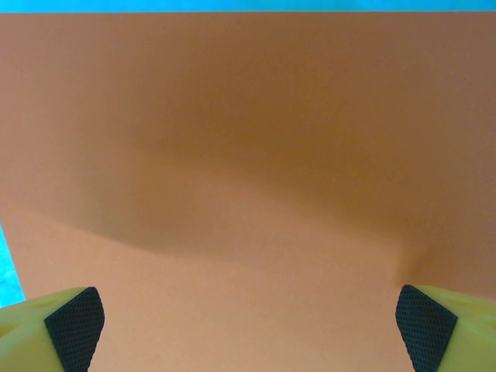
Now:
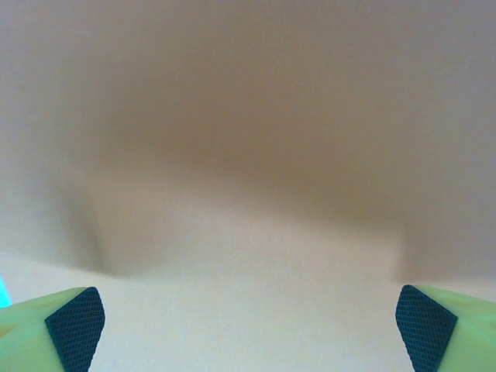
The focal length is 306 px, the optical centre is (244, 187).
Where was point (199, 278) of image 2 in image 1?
[189, 314]
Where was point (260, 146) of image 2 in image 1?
[239, 212]
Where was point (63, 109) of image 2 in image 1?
[88, 174]
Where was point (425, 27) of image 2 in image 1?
[371, 131]
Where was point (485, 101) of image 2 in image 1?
[429, 191]
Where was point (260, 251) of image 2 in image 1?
[240, 297]
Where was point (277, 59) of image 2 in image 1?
[251, 148]
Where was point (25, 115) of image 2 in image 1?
[62, 177]
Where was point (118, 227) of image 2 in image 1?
[125, 266]
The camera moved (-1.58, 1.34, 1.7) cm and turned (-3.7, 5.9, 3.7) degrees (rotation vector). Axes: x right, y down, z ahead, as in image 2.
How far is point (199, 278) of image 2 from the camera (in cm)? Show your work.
Same point in image 1: (189, 314)
Lens distortion: small
With the camera's turn undone = (189, 314) rotated by (3.7, -5.9, -3.7) degrees = (165, 298)
Shift in x = 165 - 199 = -34 px
Pixels from centre = 165 - 244 = -79 px
Depth = (focal length * move right - pixels from centre * move ahead) / shift = (306 * (-1.58) - (-79) * 1.7) / (-34) = (-483.48 - (-134.3)) / (-34) = -349.18 / (-34) = 10.3 cm
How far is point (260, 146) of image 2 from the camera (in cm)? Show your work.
Same point in image 1: (239, 212)
Lens distortion: small
With the camera's turn undone = (239, 212) rotated by (3.7, -5.9, -3.7) degrees = (208, 194)
Shift in x = 208 - 260 = -52 px
Pixels from centre = 208 - 244 = -36 px
Depth = (focal length * move right - pixels from centre * move ahead) / shift = (306 * (-1.58) - (-36) * 1.7) / (-52) = (-483.48 - (-61.2)) / (-52) = -422.28 / (-52) = 8.1 cm
